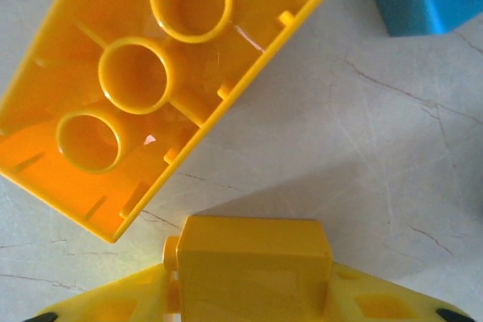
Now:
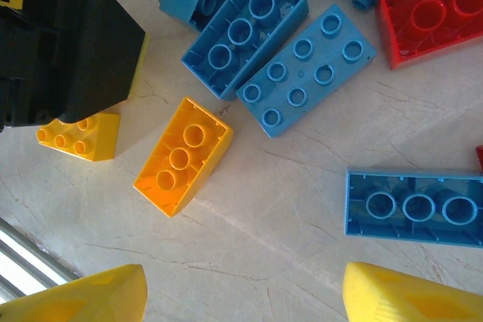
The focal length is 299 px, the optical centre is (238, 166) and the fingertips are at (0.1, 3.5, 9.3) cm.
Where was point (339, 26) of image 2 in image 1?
out of view
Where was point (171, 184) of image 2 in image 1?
[109, 153]
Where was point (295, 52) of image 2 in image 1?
out of view
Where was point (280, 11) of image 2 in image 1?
out of view
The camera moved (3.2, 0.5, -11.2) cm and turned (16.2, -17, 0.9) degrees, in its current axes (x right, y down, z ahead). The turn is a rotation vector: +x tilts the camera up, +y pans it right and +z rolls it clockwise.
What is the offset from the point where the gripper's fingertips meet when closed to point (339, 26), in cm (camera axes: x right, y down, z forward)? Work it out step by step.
In image 1: out of view, so can't triangulate
Depth ≈ 13.4 cm
Right of the camera = (x − centre x) × depth / focal length = (339 − 238) × 13.4 / 299 = 4.5 cm
Down from the camera = (y − centre y) × depth / focal length = (26 − 166) × 13.4 / 299 = -6.3 cm
Offset = (right, down, depth) − fingertips = (4.5, -6.3, 13.4) − (0.1, 3.5, 9.3) = (4.4, -9.8, 4.1) cm
Is that point where the fingertips would close? no
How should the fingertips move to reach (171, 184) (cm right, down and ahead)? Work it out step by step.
In image 1: (109, 153)
Lens distortion: small
Without the rotation = (109, 153) rotated by (-16.2, 17, -0.9) degrees = (204, 238)
Shift in y = 238 − 184 = 54 px
Pixels from centre = 238 − 166 = 72 px
Depth = (focal length × move down − pixels from centre × move ahead) / shift = (299 × 0.5 − 72 × (-11.2)) / 54 = (149.5 − (-806.4)) / 54 = 955.9 / 54 = 17.7 cm
Right of the camera = (x − centre x) × depth / focal length = (171 − 238) × 17.7 / 299 = -4.0 cm
Down from the camera = (y − centre y) × depth / focal length = (184 − 166) × 17.7 / 299 = 1.1 cm
Offset = (right, down, depth) − fingertips = (-4.0, 1.1, 17.7) − (0.1, 3.5, 9.3) = (-4.1, -2.4, 8.4) cm
Is that point where the fingertips would close? no
